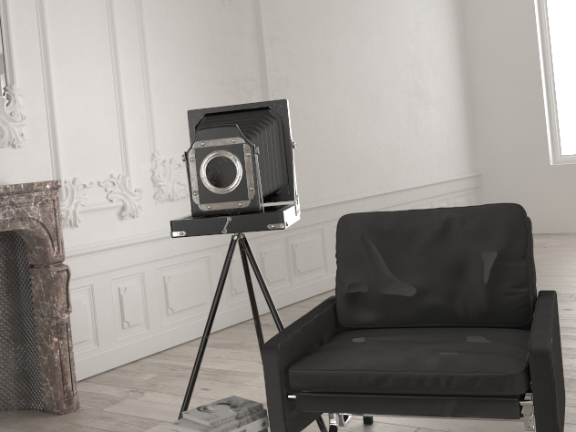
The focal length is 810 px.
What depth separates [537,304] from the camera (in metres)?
3.19

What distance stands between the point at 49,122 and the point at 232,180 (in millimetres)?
1803

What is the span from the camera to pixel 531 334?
2749 millimetres

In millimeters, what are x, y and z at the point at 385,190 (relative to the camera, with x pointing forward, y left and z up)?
(8343, -994, 270)

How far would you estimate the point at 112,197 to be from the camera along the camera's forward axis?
17.0 ft

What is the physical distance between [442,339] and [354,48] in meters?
5.36

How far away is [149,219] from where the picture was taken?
5480 millimetres

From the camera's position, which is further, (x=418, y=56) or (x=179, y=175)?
(x=418, y=56)

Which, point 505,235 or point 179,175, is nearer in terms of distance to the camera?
point 505,235

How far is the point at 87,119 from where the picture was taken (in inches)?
199

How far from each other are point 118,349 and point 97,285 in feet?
1.45

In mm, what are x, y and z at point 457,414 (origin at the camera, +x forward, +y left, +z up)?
(2708, -542, -638)

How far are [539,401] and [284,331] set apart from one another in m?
0.93

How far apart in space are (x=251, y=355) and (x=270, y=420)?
229 centimetres

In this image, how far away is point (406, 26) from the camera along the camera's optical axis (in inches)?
354

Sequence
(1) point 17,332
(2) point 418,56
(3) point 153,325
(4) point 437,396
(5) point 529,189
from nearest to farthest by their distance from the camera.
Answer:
(4) point 437,396 < (1) point 17,332 < (3) point 153,325 < (2) point 418,56 < (5) point 529,189

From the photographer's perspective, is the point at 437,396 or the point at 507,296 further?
the point at 507,296

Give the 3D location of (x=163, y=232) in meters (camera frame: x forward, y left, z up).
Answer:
(5.57, 0.86, -0.12)

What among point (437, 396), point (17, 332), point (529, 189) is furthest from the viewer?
point (529, 189)

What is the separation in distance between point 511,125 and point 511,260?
722 cm

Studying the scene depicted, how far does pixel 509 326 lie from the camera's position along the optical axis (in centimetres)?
330

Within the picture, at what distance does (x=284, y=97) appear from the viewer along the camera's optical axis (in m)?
6.92

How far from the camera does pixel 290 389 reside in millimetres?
2966
